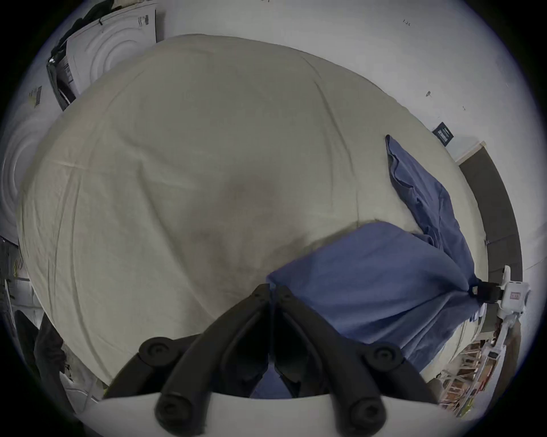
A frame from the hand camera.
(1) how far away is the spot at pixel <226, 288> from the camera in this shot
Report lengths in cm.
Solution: 12.1 centimetres
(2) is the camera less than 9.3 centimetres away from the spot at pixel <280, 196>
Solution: no
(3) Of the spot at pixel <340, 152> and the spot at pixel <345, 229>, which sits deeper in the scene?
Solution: the spot at pixel <340, 152>
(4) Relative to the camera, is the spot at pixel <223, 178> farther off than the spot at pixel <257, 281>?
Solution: yes
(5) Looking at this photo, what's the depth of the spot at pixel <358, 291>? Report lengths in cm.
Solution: 14.1 centimetres
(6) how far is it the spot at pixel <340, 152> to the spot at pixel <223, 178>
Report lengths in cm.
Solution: 16.1 centimetres
